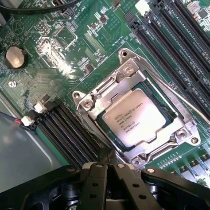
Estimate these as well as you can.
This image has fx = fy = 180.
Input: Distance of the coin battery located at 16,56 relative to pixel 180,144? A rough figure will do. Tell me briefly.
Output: Somewhere around 7in.
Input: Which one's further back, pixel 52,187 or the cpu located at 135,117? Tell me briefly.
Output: Probably the cpu located at 135,117.
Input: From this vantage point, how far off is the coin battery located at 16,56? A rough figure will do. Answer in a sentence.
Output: The coin battery located at 16,56 sits about 6in away.
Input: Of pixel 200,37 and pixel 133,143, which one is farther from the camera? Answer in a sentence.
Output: The more distant is pixel 133,143.
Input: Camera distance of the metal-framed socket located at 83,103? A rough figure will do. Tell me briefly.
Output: 6in or so.
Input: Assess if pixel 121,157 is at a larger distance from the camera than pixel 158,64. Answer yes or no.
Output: Yes.
